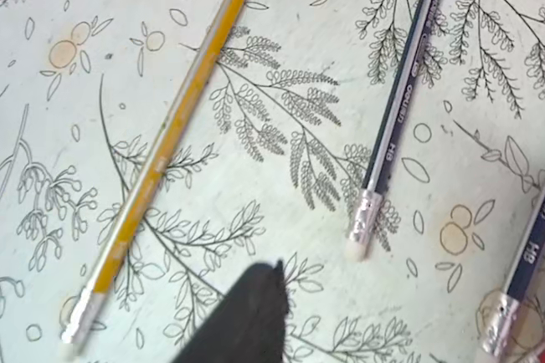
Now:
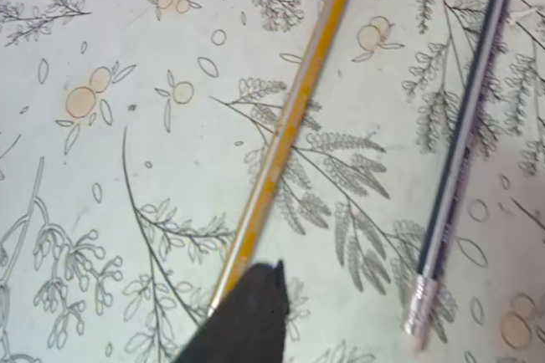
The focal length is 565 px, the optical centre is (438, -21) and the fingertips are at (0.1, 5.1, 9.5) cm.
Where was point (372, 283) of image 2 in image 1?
[322, 202]
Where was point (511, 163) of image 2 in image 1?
[454, 89]
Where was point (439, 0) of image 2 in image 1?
out of view
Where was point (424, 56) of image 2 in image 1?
out of view
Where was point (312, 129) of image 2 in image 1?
[271, 67]
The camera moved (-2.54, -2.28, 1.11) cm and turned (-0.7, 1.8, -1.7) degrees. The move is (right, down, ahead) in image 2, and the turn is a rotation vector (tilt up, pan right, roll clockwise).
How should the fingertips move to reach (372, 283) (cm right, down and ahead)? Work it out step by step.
Match in image 1: (322, 202)
Lens distortion: small
Without the rotation = (322, 202) rotated by (0.7, -1.8, 1.7) degrees = (297, 192)
Shift in y = 192 - 283 = -91 px
Pixels from centre = 192 - (-21) = 213 px
Depth = (focal length * move down - pixels from centre * move ahead) / shift = (565 * (-2.28) - 213 * 1.11) / (-91) = (-1288.2 - 236.43) / (-91) = -1524.63 / (-91) = 16.8 cm
Right of the camera ~ -2.0 cm
Down from the camera ~ 8.5 cm
Offset = (right, down, depth) - fingertips = (-2.0, 8.5, 16.8) - (0.1, 5.1, 9.5) = (-2.1, 3.4, 7.3) cm
Between the fingers? no
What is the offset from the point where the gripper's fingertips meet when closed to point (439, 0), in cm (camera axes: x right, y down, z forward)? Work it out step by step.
Match in image 1: out of view, so can't triangulate
Depth by eye ~ 21.2 cm
Right of the camera = (x - centre x) * depth / focal length = (439 - 438) * 21.2 / 565 = 0.0 cm
Down from the camera = (y - centre y) * depth / focal length = (0 - (-21)) * 21.2 / 565 = 0.8 cm
Offset = (right, down, depth) - fingertips = (0.0, 0.8, 21.2) - (0.1, 5.1, 9.5) = (-0.1, -4.3, 11.7) cm
Between the fingers? no
